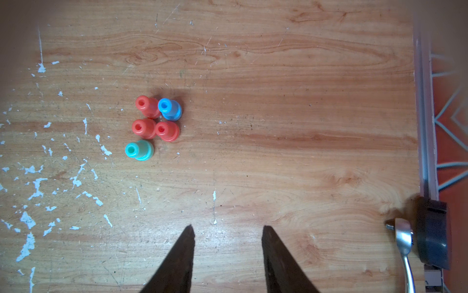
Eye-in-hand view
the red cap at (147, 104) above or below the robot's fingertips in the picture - Above.
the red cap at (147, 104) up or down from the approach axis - Up.
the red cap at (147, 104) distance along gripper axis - 13.3cm.
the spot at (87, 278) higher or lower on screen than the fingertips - Lower.
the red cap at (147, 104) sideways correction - 10.1cm left.
